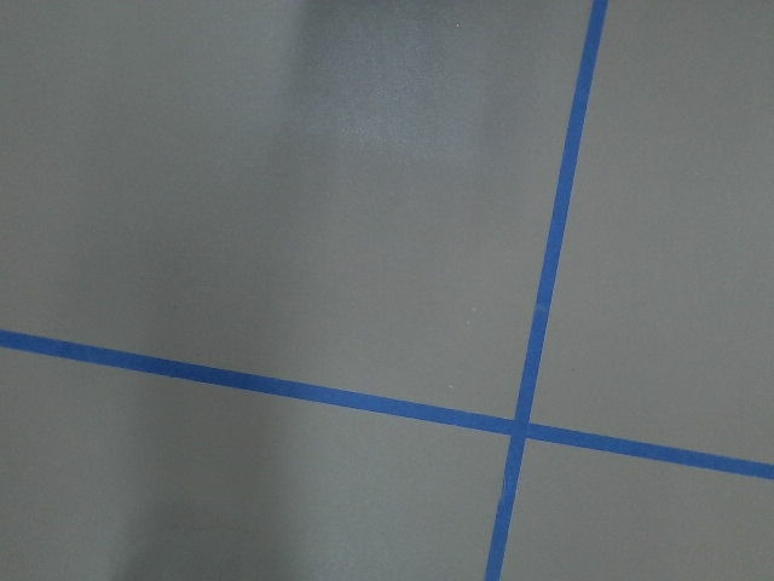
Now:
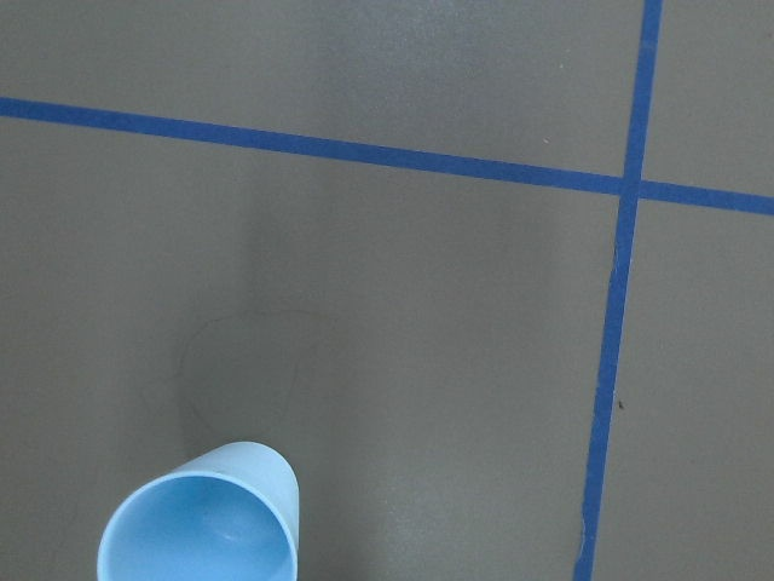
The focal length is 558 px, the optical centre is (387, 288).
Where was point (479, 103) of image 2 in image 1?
[394, 351]
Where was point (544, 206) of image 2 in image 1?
[445, 442]
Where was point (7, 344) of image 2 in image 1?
out of view
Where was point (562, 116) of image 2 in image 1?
[466, 365]
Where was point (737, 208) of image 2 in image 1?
[607, 450]
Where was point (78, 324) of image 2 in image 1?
[18, 533]
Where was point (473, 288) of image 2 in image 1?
[379, 512]
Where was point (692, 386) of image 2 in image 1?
out of view
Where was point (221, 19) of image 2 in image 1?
[170, 265]
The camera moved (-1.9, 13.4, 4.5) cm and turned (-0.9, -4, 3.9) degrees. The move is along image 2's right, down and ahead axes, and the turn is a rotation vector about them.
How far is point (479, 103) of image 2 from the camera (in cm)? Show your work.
Match in image 1: (394, 351)
Lens distortion: small
Corrected for the turn = (394, 351) rotated by (0.9, 4, -3.9) degrees = (437, 340)
Parallax in y = 340 - 103 = 237 px
Pixels from centre = 340 - 288 = 52 px
Depth = (focal length · move down - pixels from centre · move ahead) / parallax = (558 · 13.4 - 52 · 4.5) / 237 = (7477.2 - 234) / 237 = 7243.2 / 237 = 30.6 cm
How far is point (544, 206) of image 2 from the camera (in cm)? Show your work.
Match in image 1: (445, 442)
Lens distortion: small
Corrected for the turn = (445, 442) rotated by (0.9, 4, -3.9) degrees = (495, 429)
Parallax in y = 429 - 206 = 223 px
Pixels from centre = 429 - 288 = 141 px
Depth = (focal length · move down - pixels from centre · move ahead) / parallax = (558 · 13.4 - 141 · 4.5) / 223 = (7477.2 - 634.5) / 223 = 6842.7 / 223 = 30.7 cm
